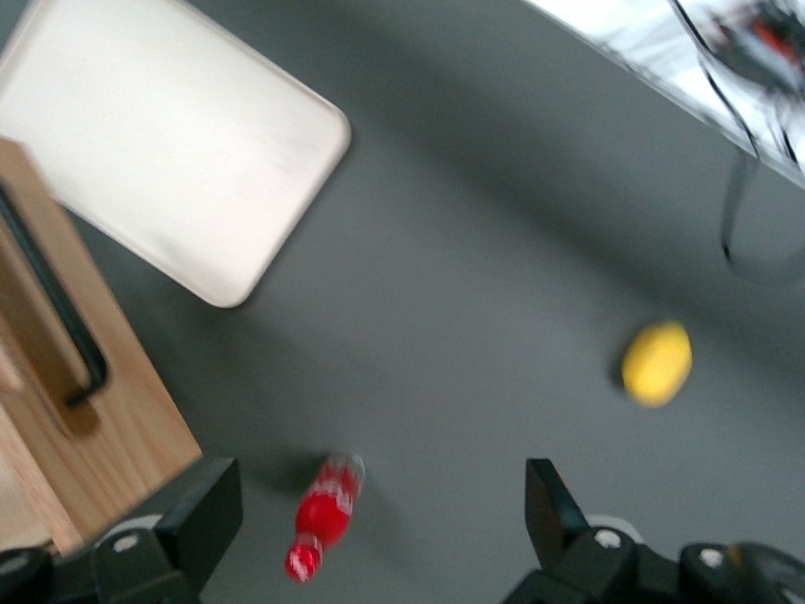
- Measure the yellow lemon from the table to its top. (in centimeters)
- 4.3 centimeters
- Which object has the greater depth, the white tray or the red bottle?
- The white tray
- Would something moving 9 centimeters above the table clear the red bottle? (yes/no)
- No
